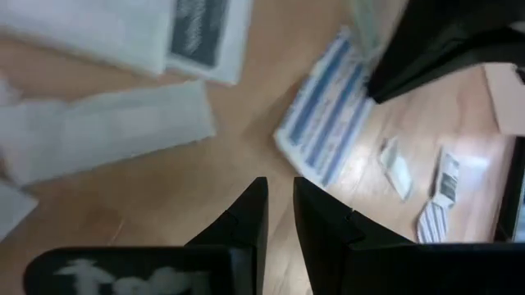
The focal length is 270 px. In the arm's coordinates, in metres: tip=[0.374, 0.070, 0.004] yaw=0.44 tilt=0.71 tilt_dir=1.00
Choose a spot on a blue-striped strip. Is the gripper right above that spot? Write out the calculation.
Blue-striped strip: at (307, 111)
Where the gripper would land: (264, 186)
Gap right in the picture ~ 0.026 m
Gap up in the picture ~ 0.035 m
Picture right, in the arm's axes = (cos(yaw), sin(yaw)) = (cos(0.44), sin(0.44)) = (0.905, 0.426)
Picture up, in the arm's axes = (-sin(yaw), cos(yaw)) = (-0.426, 0.905)
Move = gap right * picture right + gap up * picture up = 0.026 * (0.905, 0.426) + 0.035 * (-0.426, 0.905) = (0.009, 0.043) m
New position = tip + move = (0.374, 0.070) + (0.009, 0.043) = (0.383, 0.113) m
Distance to move = sqrt(0.009**2 + 0.043**2) = 0.044 m
Lined up (within 0.02 m)? 0.044 >= 0.02, so no
